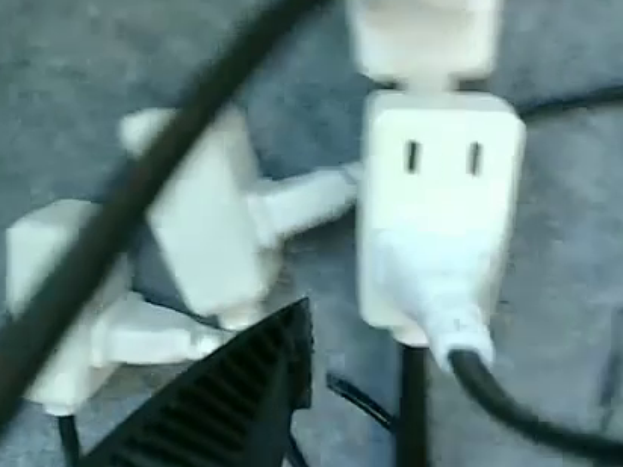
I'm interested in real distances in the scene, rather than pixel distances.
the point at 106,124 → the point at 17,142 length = 2.6 centimeters
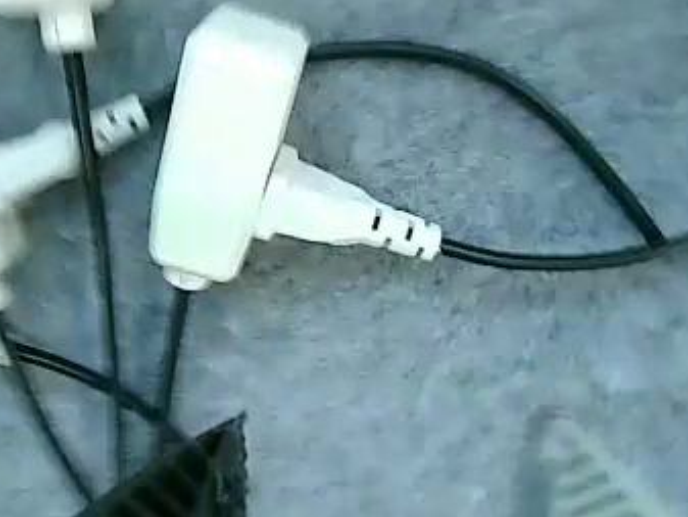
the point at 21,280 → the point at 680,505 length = 16.7 centimeters
